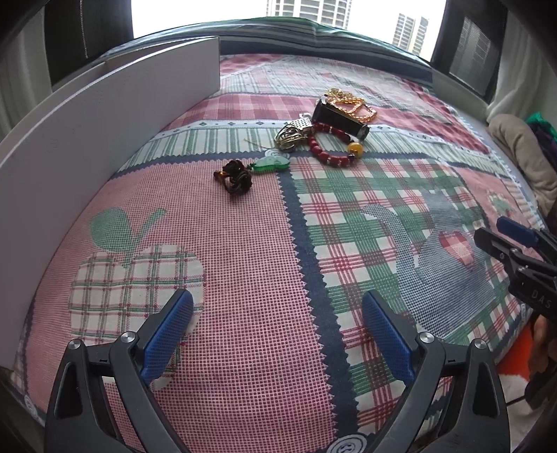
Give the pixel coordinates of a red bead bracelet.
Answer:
(328, 149)

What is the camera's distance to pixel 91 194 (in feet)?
0.535

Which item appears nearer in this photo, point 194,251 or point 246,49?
point 194,251

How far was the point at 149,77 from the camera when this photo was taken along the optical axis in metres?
0.176

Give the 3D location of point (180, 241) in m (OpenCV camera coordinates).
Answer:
(-0.072, 0.011, 0.149)

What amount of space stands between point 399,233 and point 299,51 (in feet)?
2.145

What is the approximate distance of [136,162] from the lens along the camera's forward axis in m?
0.198

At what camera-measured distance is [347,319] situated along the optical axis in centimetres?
12.3

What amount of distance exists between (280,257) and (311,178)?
91 millimetres

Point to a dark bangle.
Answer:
[340, 117]

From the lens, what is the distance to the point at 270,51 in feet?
1.647

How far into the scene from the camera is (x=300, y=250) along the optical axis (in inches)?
6.08

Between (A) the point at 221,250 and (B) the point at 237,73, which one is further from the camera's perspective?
(B) the point at 237,73

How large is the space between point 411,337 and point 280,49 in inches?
28.80

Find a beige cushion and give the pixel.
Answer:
(524,149)

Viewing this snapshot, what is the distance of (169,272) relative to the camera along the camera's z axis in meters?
0.133

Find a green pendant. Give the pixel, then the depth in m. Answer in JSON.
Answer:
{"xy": [272, 163], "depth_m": 0.203}

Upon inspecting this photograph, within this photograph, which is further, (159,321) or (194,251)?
(194,251)

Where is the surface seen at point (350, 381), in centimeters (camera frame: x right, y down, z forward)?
(4.2, 9.0, 9.7)

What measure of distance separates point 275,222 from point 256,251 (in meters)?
0.029

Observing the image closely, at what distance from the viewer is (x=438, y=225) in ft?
0.586

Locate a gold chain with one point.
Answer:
(351,104)
